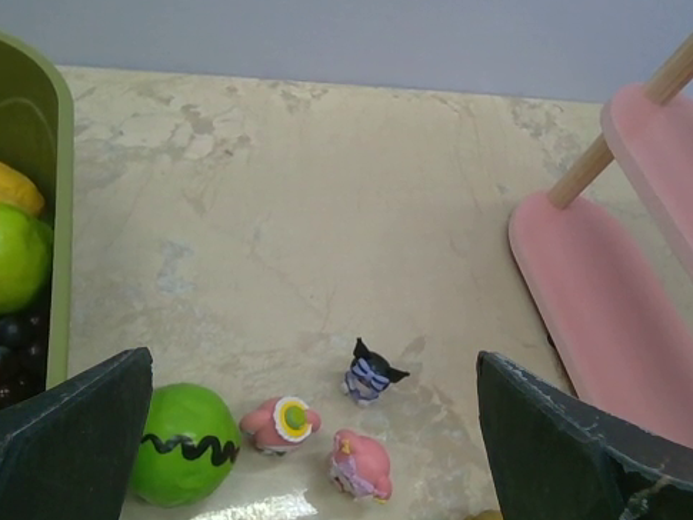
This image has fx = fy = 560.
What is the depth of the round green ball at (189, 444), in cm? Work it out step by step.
Actual span ≈ 7.6 cm
Endpoints: (174, 505), (205, 387)
Span in the image = √((205 - 174)² + (505 - 387)²) = 122 px
Distance from the camera = focal length · actual span / span in the image = 560 · 7.6 / 122 = 34.9 cm
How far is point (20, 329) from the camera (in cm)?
34.8
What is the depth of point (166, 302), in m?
0.482
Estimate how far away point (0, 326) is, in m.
0.346
